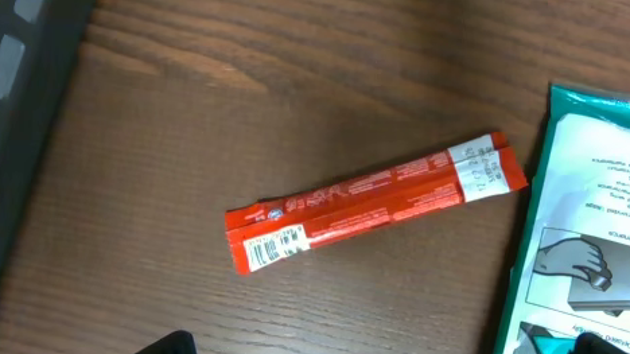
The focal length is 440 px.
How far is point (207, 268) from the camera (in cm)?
23.1
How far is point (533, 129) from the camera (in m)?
0.243
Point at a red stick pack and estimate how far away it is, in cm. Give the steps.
Pixel: (277, 228)
Edges: (229, 245), (514, 156)
Apparent span = √((514 − 229)² + (245 − 156)²) = 299 px
Real span ≈ 15.8 cm
Distance = focal length × real span / apparent span = 440 × 15.8 / 299 = 23.3 cm
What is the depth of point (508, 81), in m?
0.245
